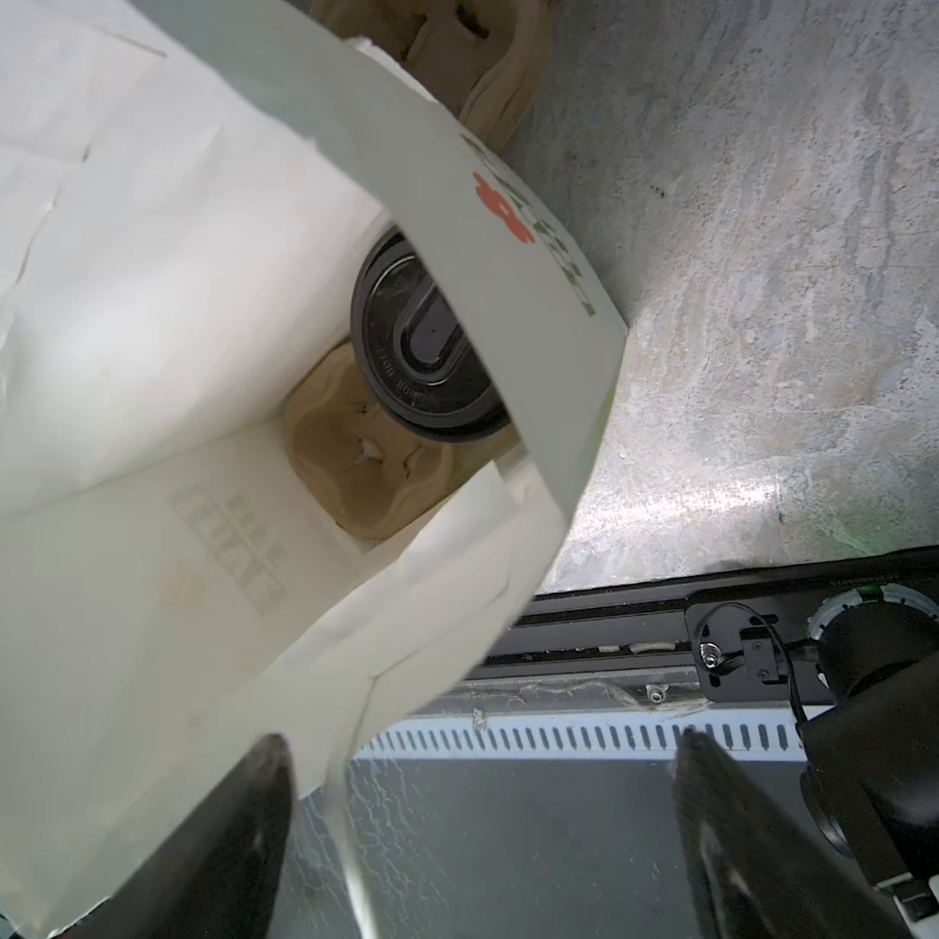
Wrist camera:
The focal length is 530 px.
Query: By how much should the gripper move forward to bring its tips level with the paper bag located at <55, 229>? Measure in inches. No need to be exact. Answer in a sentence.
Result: Measured along the approach axis, the fingertips are short of the paper bag located at <55, 229> by 3 inches.
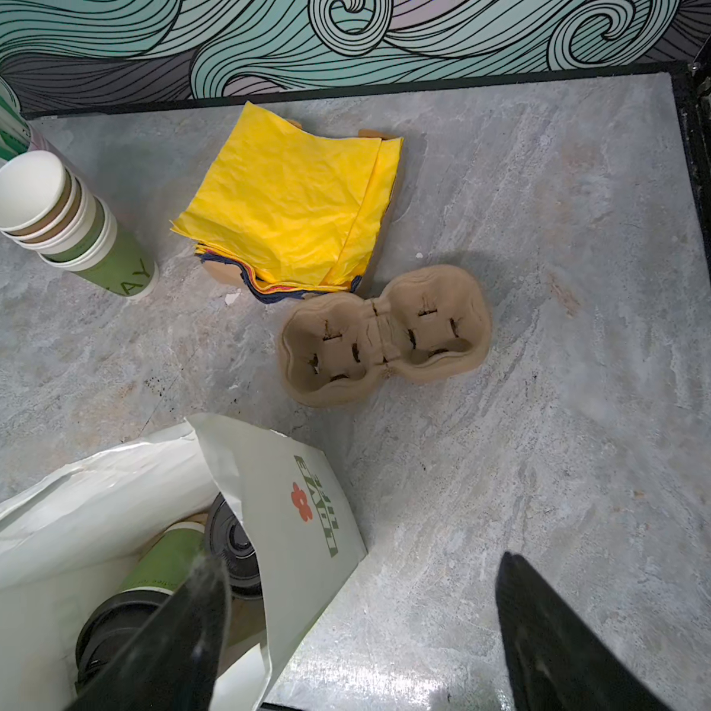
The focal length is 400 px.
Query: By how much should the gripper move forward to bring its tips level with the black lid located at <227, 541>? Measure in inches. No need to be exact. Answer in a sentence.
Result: Measured along the approach axis, the fingertips are short of the black lid located at <227, 541> by 6 inches.
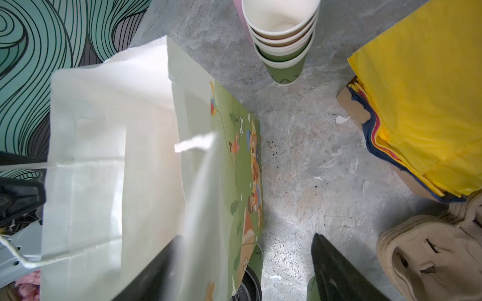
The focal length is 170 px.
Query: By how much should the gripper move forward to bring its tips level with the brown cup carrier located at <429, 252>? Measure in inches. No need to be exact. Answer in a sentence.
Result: Measured along the approach axis, the fingertips are short of the brown cup carrier located at <429, 252> by 4 inches.
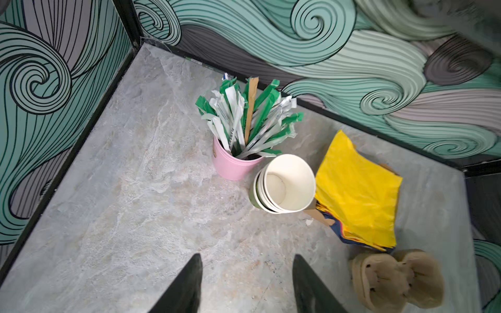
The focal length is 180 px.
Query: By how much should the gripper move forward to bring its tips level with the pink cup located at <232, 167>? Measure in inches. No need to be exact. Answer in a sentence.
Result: Measured along the approach axis, the fingertips are short of the pink cup located at <232, 167> by 9 inches.
